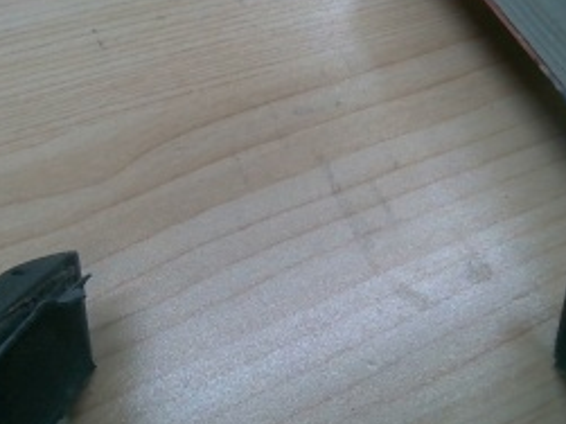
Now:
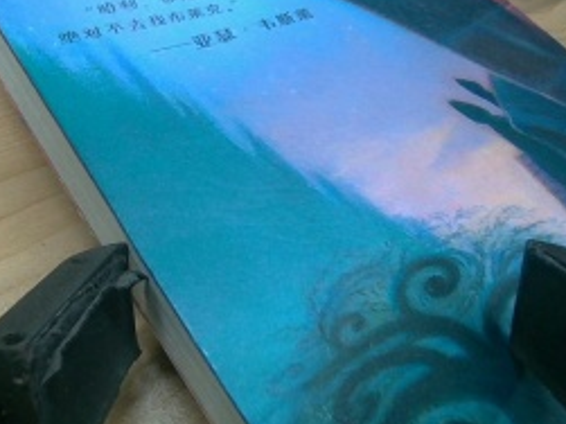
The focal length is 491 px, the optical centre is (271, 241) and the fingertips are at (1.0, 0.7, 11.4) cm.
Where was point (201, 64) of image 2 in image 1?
out of view
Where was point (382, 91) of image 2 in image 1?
out of view
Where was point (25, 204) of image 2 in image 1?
[469, 69]
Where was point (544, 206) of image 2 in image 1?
out of view
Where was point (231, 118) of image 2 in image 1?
out of view
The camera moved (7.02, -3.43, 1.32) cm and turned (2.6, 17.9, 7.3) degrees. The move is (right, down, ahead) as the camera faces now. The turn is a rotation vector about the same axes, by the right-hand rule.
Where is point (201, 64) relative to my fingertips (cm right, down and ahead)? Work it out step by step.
Same point in image 1: out of view, so can't triangulate
Depth ≈ 11.8 cm
Right of the camera = (x − centre x) × depth / focal length = (201 − 271) × 11.8 / 491 = -1.7 cm
Down from the camera = (y − centre y) × depth / focal length = (64 − 241) × 11.8 / 491 = -4.3 cm
From the fingertips = (right, down, depth) − fingertips = (-1.7, -4.3, 11.8) − (1.0, 0.7, 11.4) = (-2.7, -5.0, 0.4) cm
Between the fingers? no
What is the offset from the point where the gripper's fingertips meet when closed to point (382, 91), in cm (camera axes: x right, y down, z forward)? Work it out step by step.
Same point in image 1: out of view, so can't triangulate
Depth ≈ 12.7 cm
Right of the camera = (x − centre x) × depth / focal length = (382 − 271) × 12.7 / 491 = 2.9 cm
Down from the camera = (y − centre y) × depth / focal length = (91 − 241) × 12.7 / 491 = -3.9 cm
From the fingertips = (right, down, depth) − fingertips = (2.9, -3.9, 12.7) − (1.0, 0.7, 11.4) = (1.9, -4.6, 1.3) cm
Between the fingers? no
